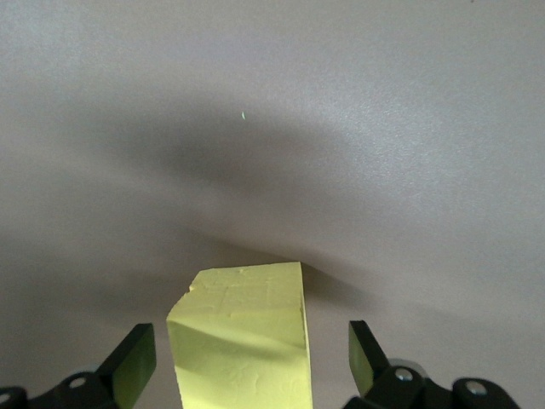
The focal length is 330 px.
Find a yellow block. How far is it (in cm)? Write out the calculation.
Location: (237, 328)
Opposite edges: (171, 346), (306, 335)
Size in pixels = √((306 - 171)² + (346 - 335)²) = 135 px
True size ≈ 5.9 cm
Depth = focal length · true size / size in pixels = 330 · 5.9 / 135 = 14.4 cm
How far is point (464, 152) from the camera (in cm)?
17.5
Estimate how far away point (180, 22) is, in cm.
17.3
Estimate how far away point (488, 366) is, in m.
0.199
